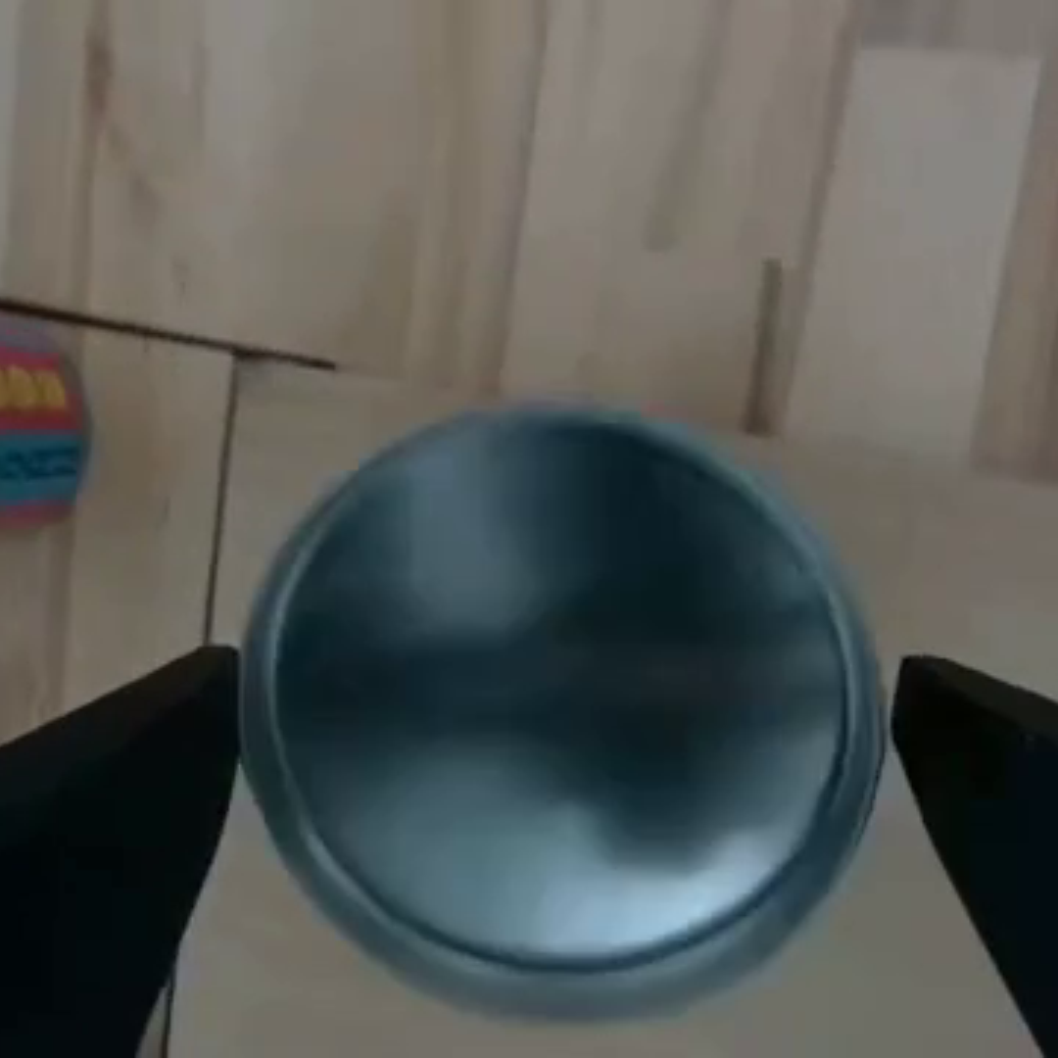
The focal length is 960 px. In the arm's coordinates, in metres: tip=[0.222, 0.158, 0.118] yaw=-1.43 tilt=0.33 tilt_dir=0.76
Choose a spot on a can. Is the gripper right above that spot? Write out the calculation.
Can: at (559, 706)
Spot straight below the gripper: (594, 704)
Offset right in the picture: about -0.002 m
Offset up in the picture: about 0.003 m
Picture right, in the arm's axes = (cos(yaw), sin(yaw)) = (cos(-1.43), sin(-1.43)) = (0.140, -0.990)
Picture up, in the arm's axes = (-sin(yaw), cos(yaw)) = (0.990, 0.140)
Move = offset right * picture right + offset up * picture up = -0.002 * (0.140, -0.990) + 0.003 * (0.990, 0.140) = (0.003, 0.002) m
New position = tip + move = (0.222, 0.158) + (0.003, 0.002) = (0.225, 0.160) m
Length of the move = sqrt(0.003^2 + 0.002^2) = 0.004 m
Lined up (within 0.02 m)? 0.004 < 0.02, so yes
